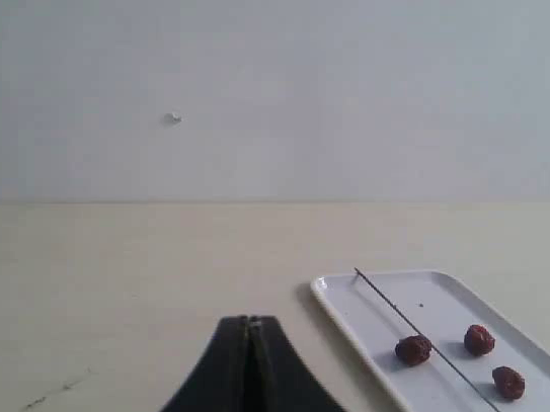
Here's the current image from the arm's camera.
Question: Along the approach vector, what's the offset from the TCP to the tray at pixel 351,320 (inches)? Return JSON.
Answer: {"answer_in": 13.3}

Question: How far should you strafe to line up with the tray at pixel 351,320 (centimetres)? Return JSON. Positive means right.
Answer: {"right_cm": 10.9}

